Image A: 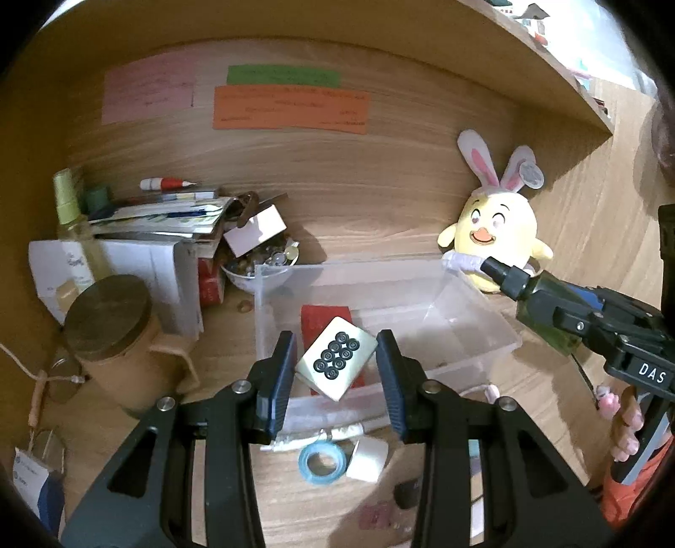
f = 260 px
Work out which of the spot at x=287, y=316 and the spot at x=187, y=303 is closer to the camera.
the spot at x=187, y=303

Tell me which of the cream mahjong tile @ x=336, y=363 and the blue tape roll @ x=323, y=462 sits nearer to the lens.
the cream mahjong tile

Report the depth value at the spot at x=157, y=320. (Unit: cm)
16.9 cm

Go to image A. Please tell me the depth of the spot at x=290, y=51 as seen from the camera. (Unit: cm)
23.8 cm

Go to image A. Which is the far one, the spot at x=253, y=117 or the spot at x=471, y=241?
the spot at x=471, y=241

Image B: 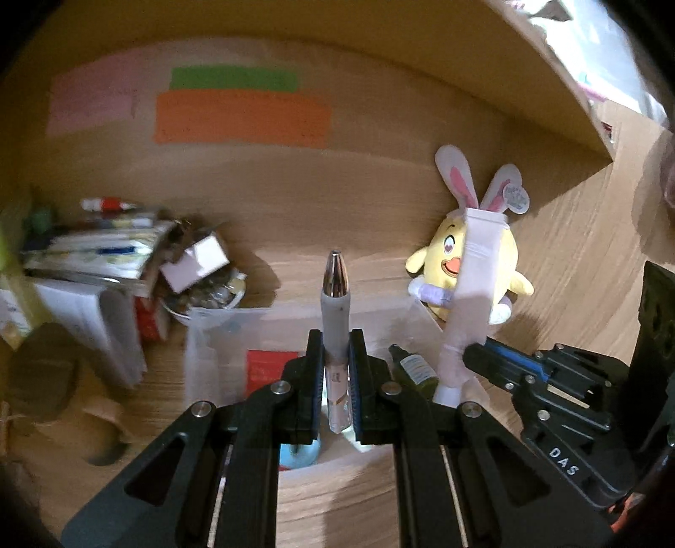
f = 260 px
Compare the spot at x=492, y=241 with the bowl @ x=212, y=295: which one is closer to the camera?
the spot at x=492, y=241

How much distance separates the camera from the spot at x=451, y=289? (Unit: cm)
34.4 cm

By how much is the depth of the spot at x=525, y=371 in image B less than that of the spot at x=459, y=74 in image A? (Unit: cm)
17.2 cm

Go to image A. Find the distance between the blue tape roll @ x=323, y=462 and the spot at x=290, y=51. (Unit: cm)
45.2 cm

